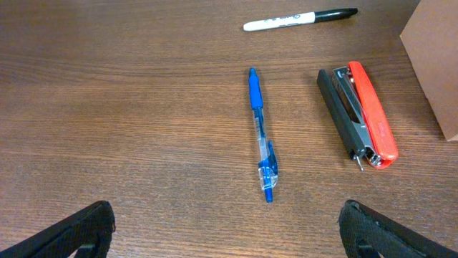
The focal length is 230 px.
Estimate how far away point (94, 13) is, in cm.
37.8
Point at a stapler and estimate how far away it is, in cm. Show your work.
Position in the image: (347, 89)
Edges: (337, 68), (381, 168)
Span in pixels = sqrt((381 - 337)^2 + (168 - 68)^2) = 109 px
True span ≈ 10.1 cm
Distance from the camera = focal length * true span / span in pixels = 230 * 10.1 / 109 = 21.3 cm
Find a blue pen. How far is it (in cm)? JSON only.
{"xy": [268, 168], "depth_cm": 19.3}
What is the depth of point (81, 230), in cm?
7.5
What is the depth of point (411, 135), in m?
0.199
